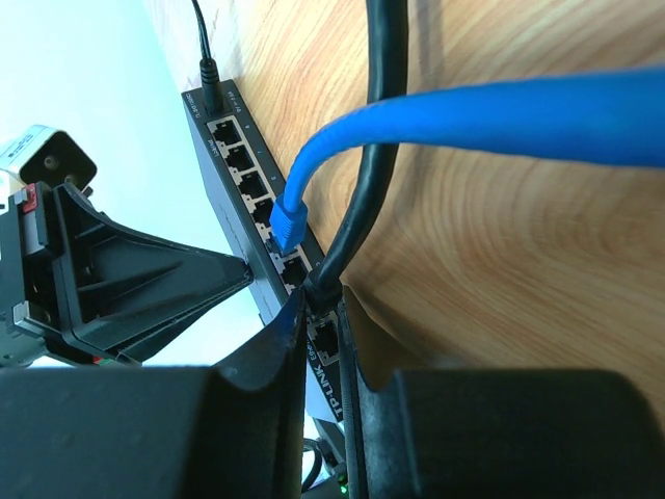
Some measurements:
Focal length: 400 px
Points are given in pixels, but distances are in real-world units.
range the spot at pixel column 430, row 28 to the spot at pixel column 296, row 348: 3 inches
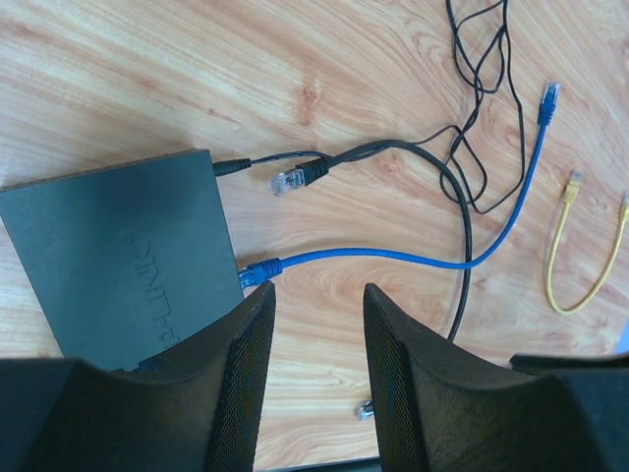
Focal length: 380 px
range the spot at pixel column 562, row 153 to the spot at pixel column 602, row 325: 15 inches
